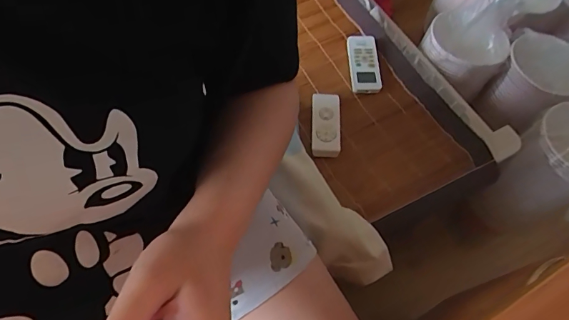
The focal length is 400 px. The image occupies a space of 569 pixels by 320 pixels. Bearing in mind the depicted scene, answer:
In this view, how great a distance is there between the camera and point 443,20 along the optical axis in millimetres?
801

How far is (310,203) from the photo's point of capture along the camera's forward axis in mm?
577

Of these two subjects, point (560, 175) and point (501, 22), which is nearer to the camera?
point (560, 175)

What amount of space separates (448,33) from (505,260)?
0.516m

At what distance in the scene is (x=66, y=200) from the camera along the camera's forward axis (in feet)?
0.834

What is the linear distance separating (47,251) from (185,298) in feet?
0.467

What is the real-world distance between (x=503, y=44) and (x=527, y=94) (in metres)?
0.108

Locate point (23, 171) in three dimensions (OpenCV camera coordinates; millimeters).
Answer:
(-151, 6, 230)

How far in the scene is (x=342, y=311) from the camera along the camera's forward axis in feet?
1.540

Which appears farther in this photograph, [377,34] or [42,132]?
[377,34]

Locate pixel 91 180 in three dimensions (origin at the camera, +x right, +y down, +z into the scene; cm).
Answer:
(-12.5, 1.3, 25.8)

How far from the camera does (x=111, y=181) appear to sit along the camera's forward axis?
0.267 meters

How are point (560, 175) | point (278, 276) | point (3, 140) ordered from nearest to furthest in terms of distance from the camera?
point (3, 140) → point (278, 276) → point (560, 175)

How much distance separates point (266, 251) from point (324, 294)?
0.088m

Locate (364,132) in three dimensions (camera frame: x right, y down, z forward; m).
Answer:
(0.140, -0.048, 0.699)

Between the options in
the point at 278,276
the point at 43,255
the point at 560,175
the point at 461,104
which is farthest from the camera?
the point at 461,104

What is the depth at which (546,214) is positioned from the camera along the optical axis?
73.4 centimetres

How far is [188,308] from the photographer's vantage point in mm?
220

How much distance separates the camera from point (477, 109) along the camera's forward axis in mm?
781

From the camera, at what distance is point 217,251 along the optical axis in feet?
0.873

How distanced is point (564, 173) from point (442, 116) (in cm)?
21.7

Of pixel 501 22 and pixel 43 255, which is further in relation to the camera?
pixel 501 22

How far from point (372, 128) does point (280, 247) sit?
316 mm
